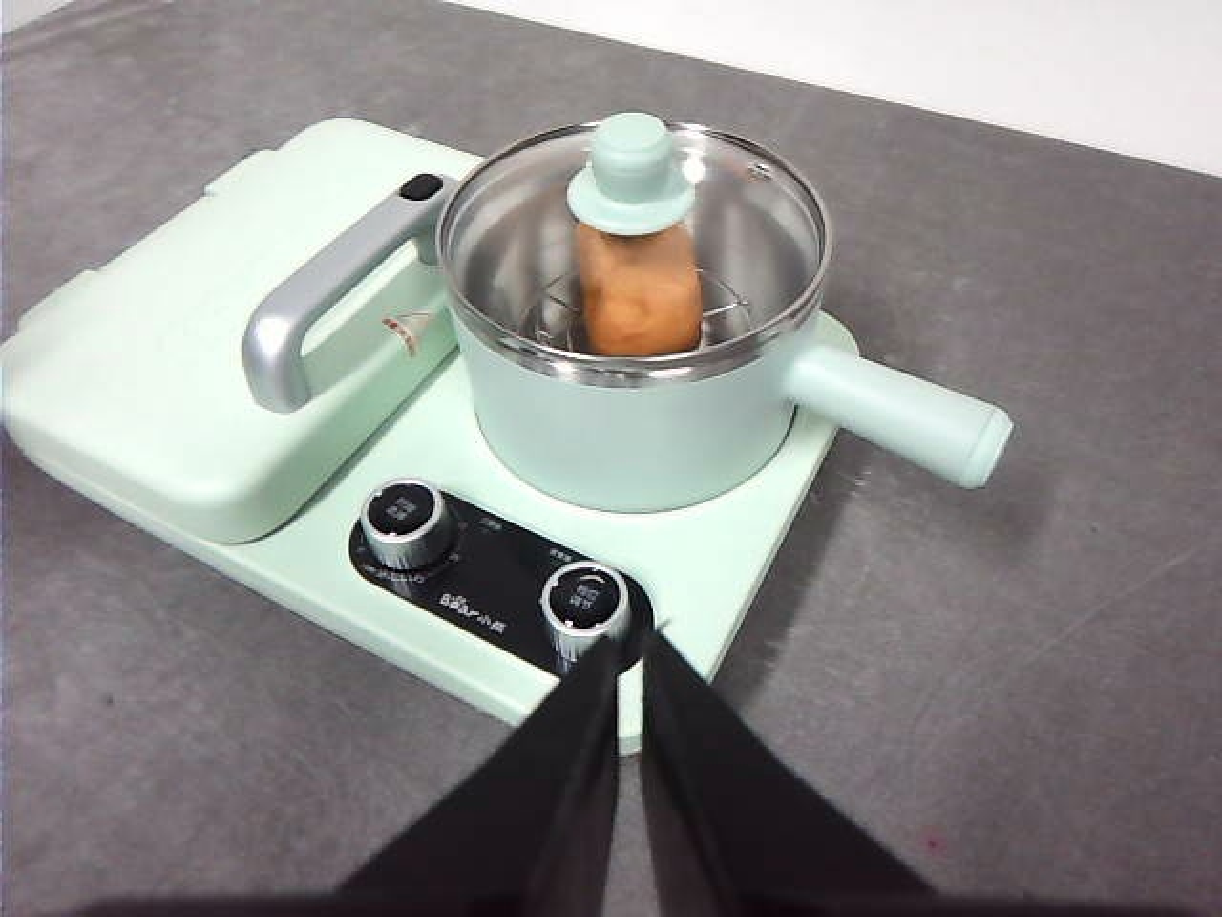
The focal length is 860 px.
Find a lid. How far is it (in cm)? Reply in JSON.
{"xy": [128, 402], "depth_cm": 36.9}
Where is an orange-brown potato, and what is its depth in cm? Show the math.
Location: (638, 277)
Edges: (583, 289), (699, 289)
Span in pixels = 699 - 583 = 116 px
Physical span: about 4.7 cm
Distance = focal length * physical span / span in pixels = 860 * 4.7 / 116 = 34.8 cm
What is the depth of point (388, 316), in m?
0.396
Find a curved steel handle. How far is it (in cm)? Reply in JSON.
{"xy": [281, 319], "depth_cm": 34.6}
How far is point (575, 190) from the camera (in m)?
0.331
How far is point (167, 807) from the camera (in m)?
0.346
